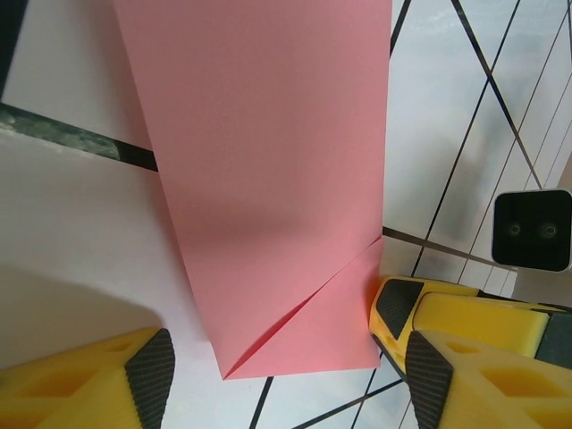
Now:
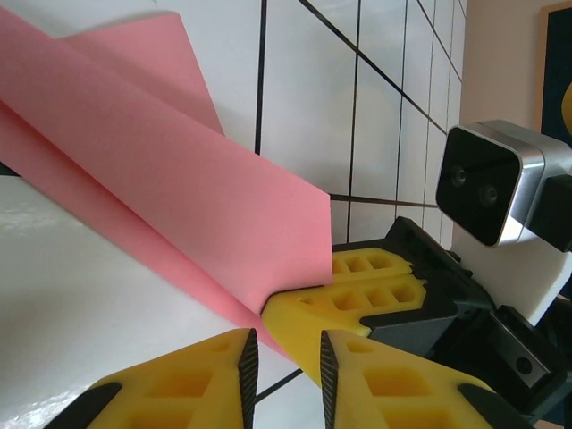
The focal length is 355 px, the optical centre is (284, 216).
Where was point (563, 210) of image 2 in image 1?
out of view
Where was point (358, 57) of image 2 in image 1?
[488, 84]
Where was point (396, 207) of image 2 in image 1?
[466, 261]
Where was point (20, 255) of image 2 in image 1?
[18, 242]
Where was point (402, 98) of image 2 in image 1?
[515, 142]
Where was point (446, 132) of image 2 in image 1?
[543, 189]
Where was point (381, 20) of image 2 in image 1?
[526, 45]
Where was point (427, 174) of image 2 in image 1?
hidden
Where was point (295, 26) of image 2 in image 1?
[435, 28]
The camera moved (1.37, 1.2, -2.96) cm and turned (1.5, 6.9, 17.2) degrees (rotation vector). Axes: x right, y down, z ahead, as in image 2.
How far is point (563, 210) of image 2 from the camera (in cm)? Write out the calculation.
Match in image 1: out of view, so can't triangulate
Depth by eye ≈ 12.0 cm
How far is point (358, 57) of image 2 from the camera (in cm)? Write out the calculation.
Match in image 1: (488, 84)
Lens distortion: small
Without the rotation = (488, 84) rotated by (-1.5, -6.9, -17.2) degrees = (391, 56)
Parallax in x = 391 - 358 = 33 px
Pixels from centre = 391 - 284 = 107 px
Depth = (focal length · move right - pixels from centre · move ahead) / parallax = (355 · 1.37 - 107 · (-2.96)) / 33 = (486.35 - (-316.72)) / 33 = 803.07 / 33 = 24.3 cm
